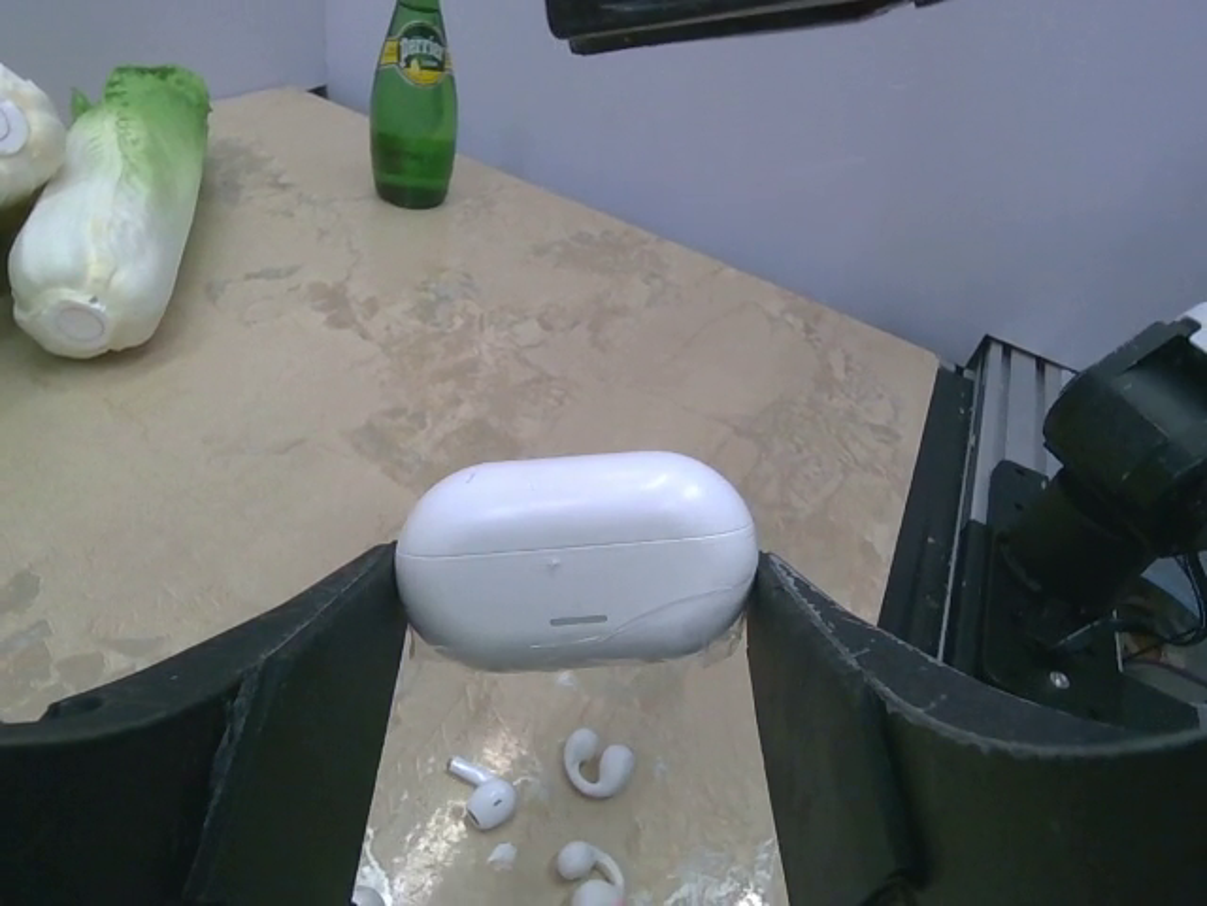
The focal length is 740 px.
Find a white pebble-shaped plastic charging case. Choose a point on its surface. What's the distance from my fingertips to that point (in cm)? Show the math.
Where the fingertips would meet: at (574, 580), depth ≈ 14.8 cm
White pebble-shaped plastic charging case: at (568, 561), depth ≈ 12.7 cm
Ahead = object depth - fingertip depth = 12.7 - 14.8 = -2.1 cm
Right of the fingertips ≈ 0.0 cm
Down from the fingertips ≈ -0.7 cm
Straight-line distance = sqrt(ahead^2 + right^2 + down^2) = sqrt((-2.1)^2 + 0.0^2 + (-0.7)^2) = 2.2 cm
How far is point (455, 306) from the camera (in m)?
0.517
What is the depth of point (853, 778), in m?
0.087
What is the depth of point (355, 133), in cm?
70.4
